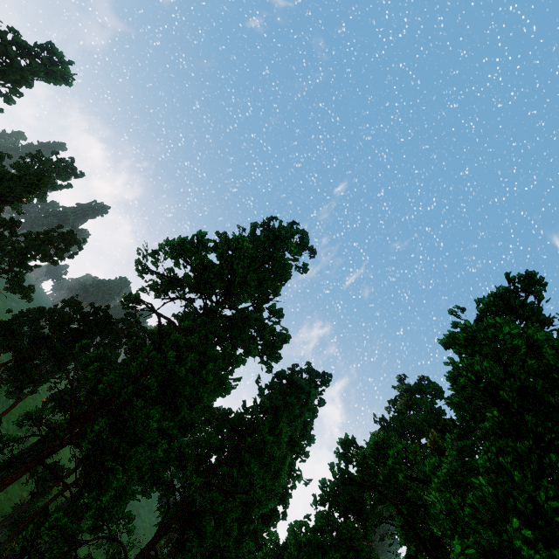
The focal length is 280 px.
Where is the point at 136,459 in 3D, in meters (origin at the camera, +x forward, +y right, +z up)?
(17.42, -8.90, -11.24)

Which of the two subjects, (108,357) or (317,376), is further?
(317,376)

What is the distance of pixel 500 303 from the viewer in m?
17.5

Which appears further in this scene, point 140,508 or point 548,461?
point 140,508

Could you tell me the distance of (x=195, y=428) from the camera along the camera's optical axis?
18.6 m

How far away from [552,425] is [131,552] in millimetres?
91349

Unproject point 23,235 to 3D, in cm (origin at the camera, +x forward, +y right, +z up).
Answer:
(4862, -4460, 767)

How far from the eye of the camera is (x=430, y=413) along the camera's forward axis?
160 ft

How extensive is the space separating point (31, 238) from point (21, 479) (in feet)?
139

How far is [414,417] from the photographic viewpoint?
50219 millimetres

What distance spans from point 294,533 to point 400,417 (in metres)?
43.5

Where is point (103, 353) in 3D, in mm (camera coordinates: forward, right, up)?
(21359, -13450, -5640)

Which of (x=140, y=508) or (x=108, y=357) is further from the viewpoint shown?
(x=140, y=508)

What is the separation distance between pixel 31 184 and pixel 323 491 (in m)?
66.6

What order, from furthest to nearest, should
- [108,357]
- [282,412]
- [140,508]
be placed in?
[140,508], [282,412], [108,357]

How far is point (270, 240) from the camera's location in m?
40.3

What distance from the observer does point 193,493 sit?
19.1 meters

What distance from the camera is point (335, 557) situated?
13.3 meters

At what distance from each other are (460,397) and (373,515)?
1049cm

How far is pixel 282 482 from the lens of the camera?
63.9ft

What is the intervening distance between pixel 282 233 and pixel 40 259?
45338 mm

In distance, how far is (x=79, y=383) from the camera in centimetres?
3522

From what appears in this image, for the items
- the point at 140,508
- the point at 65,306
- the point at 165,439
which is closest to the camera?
the point at 165,439
